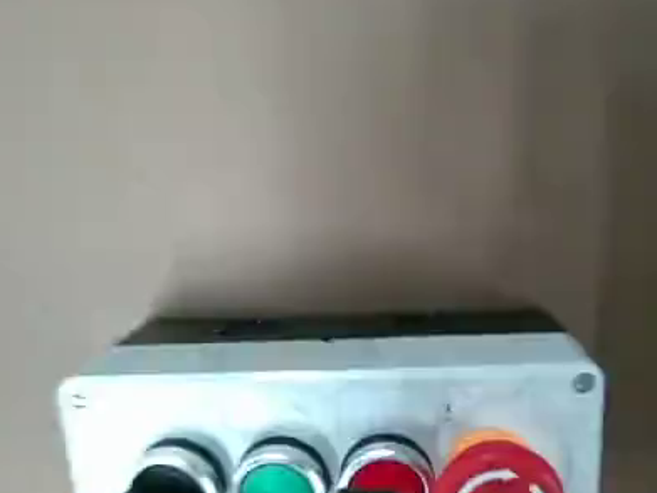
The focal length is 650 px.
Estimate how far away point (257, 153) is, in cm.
24.7
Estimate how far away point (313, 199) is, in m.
0.25
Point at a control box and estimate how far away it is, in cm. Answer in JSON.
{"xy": [217, 433], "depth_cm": 20.4}
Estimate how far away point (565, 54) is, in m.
0.24
